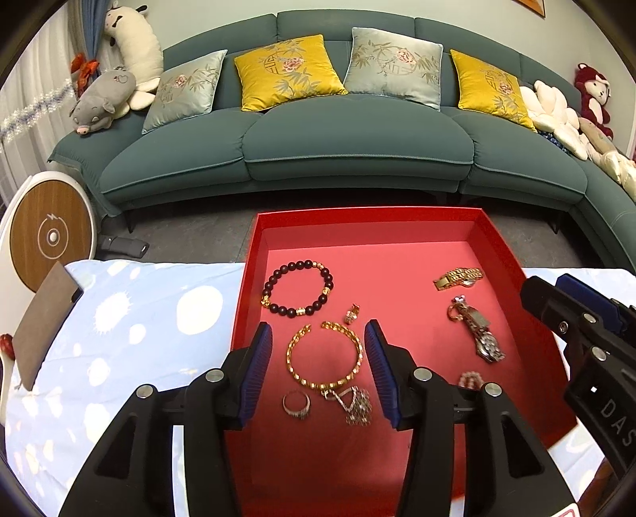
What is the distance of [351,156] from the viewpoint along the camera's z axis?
2.016ft

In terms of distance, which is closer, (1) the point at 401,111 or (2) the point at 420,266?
(2) the point at 420,266

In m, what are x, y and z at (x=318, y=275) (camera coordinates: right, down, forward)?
(-0.001, 0.008, 0.234)

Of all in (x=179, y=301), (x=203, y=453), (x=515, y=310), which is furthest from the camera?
(x=179, y=301)

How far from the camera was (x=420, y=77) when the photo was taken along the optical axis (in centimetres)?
70.8

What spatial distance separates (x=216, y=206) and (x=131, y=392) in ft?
3.248

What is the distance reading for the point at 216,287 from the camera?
0.230 m

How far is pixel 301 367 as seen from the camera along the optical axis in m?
0.176

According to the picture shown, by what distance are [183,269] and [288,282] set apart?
127 millimetres

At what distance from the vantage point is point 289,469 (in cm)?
12.4

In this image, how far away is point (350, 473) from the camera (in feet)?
0.398

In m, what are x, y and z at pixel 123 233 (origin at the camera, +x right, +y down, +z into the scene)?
(-1.008, -0.175, 0.959)

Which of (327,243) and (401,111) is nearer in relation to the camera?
(327,243)

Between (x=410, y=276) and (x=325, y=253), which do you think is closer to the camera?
(x=410, y=276)

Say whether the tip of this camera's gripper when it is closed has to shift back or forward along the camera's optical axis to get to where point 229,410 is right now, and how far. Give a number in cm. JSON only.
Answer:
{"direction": "back", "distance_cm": 6.7}

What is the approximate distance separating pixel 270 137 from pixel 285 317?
594mm

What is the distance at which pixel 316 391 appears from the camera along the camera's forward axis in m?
0.163

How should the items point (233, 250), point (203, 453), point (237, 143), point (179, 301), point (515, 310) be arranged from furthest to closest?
point (233, 250), point (237, 143), point (179, 301), point (515, 310), point (203, 453)

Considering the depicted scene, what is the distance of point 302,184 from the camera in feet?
2.369

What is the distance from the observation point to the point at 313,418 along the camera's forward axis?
5.89 inches

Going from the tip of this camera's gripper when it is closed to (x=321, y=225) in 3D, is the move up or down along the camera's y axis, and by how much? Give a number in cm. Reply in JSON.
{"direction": "up", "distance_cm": 7.5}

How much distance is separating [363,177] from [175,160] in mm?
601

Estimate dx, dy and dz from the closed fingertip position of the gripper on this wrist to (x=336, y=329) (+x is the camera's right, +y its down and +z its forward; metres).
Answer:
(0.014, 0.016, 0.066)

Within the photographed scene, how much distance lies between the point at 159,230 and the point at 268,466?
1124 millimetres

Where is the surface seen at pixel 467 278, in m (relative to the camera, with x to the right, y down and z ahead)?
(0.147, 0.011, 0.213)

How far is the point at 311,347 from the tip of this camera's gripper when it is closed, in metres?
0.063

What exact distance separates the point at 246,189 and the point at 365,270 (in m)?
0.650
